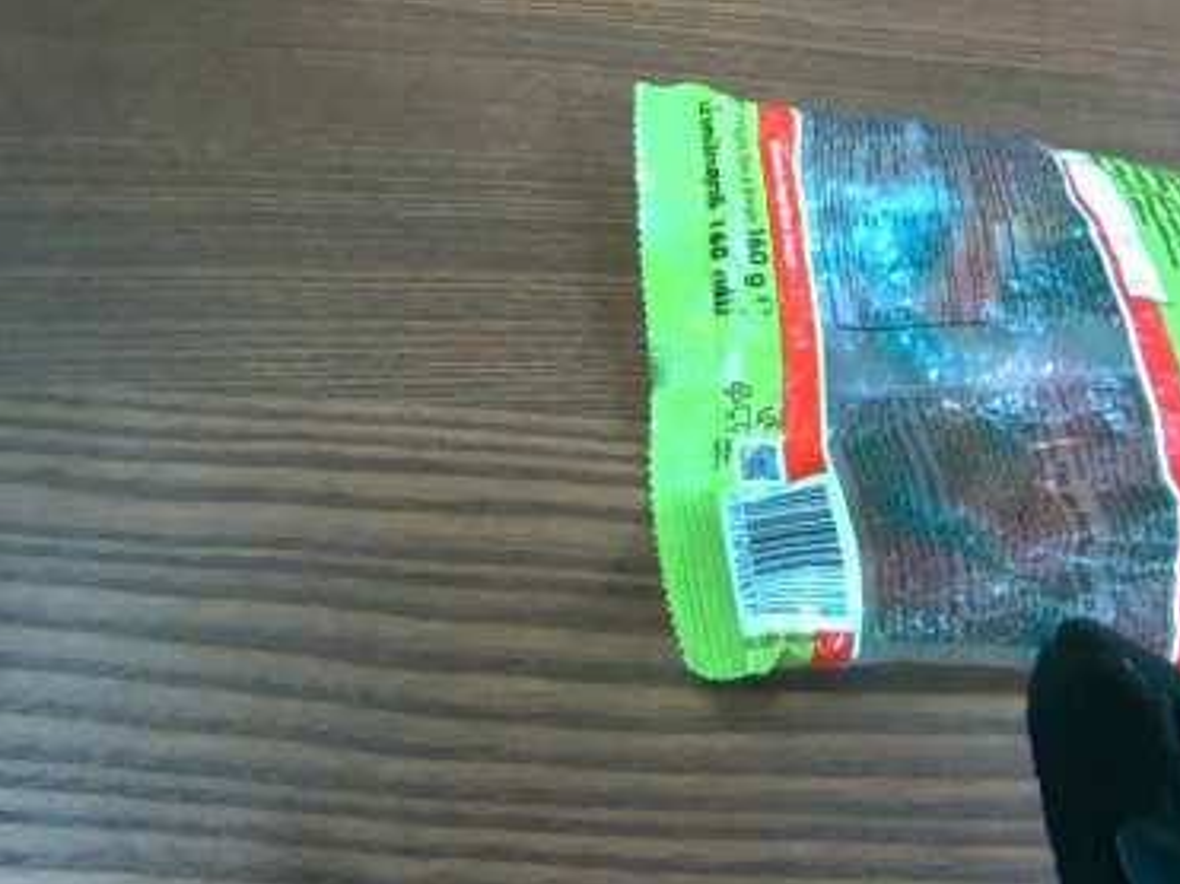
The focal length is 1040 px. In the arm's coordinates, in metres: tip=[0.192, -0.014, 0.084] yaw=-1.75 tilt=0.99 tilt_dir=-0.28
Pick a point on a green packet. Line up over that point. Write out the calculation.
Green packet: at (1038, 389)
Where the gripper would land: (414, 796)
Offset right in the image ≈ 0.122 m
Offset up in the image ≈ 0.076 m
Image right, in the arm's axes = (cos(yaw), sin(yaw)) = (cos(-1.75), sin(-1.75)) = (-0.178, -0.984)
Image up, in the arm's axes = (-sin(yaw), cos(yaw)) = (0.984, -0.178)
Move = offset right × image right + offset up × image up = 0.122 × (-0.178, -0.984) + 0.076 × (0.984, -0.178) = (0.053, -0.134) m
New position = tip + move = (0.192, -0.014) + (0.053, -0.134) = (0.245, -0.148) m
Length of the move = √(0.053² + (-0.134)²) = 0.144 m
Lined up already (within 0.02 m)? 0.144 ≥ 0.02, so no
